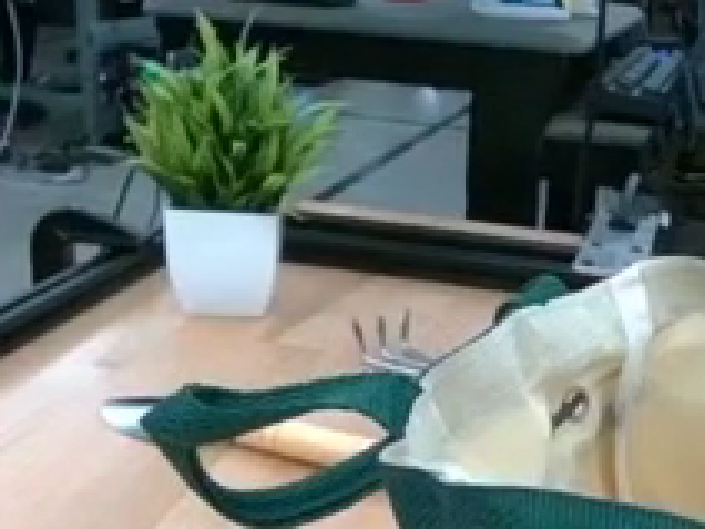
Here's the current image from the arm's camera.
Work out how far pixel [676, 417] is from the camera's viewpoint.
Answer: 10.1 inches.
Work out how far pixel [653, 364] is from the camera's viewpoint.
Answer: 10.2 inches.
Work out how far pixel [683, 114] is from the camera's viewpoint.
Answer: 27.4 inches.
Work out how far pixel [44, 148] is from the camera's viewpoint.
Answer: 200.0 inches.
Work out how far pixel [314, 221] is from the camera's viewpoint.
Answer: 33.8 inches.
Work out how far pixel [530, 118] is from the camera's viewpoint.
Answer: 43.5 inches.
